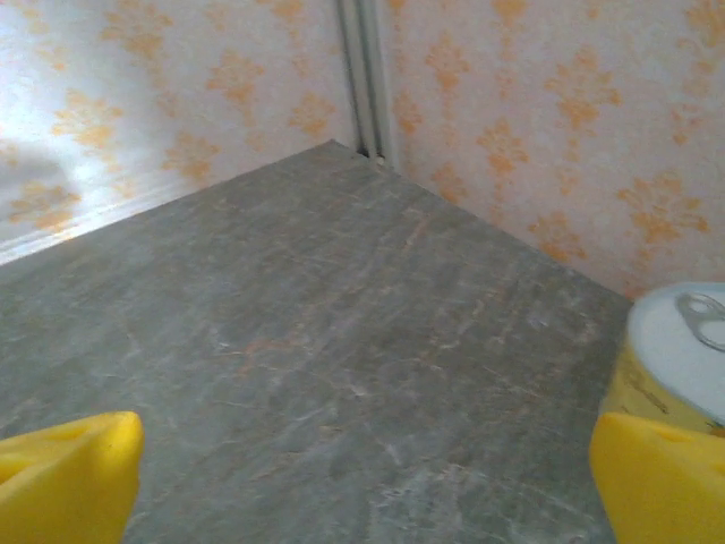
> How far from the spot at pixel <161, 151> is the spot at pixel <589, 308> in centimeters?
41.4 cm
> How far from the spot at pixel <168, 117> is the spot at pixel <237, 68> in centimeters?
8.5 cm
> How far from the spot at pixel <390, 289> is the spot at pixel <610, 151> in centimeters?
17.4 cm
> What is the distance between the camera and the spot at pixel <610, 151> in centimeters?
29.3 cm
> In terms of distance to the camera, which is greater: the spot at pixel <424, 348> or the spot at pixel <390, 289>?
The spot at pixel <390, 289>
